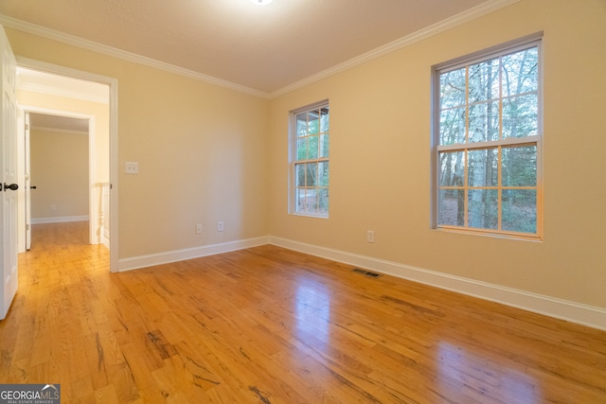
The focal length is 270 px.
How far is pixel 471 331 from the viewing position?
67.4 inches

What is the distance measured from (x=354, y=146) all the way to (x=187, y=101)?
2.16m

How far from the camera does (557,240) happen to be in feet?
6.20

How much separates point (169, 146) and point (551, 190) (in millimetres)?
3699

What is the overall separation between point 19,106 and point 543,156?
5.93m

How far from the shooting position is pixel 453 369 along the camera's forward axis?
135 cm

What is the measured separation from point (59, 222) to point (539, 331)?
895 cm

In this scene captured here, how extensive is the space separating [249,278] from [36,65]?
2772mm

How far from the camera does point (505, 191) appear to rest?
2.16 metres

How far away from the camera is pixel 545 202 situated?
1.93 metres

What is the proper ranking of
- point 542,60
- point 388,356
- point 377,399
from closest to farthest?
point 377,399 → point 388,356 → point 542,60

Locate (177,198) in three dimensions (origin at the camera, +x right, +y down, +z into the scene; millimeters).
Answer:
(-1568, -47, 3354)

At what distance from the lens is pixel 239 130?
392cm

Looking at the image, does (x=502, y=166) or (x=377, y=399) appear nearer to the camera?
(x=377, y=399)

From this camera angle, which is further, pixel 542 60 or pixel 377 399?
pixel 542 60

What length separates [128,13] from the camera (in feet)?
7.30

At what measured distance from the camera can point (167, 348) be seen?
4.97 feet

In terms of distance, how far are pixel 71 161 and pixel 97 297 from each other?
6.51 m

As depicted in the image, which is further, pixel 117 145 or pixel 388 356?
pixel 117 145

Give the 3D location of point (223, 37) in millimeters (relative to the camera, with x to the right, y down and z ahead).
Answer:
(-763, -1590, 2590)

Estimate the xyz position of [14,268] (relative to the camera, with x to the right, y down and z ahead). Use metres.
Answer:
(-2.43, 0.56, 2.27)

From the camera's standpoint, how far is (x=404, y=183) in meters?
2.67

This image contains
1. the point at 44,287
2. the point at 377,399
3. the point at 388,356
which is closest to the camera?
the point at 377,399
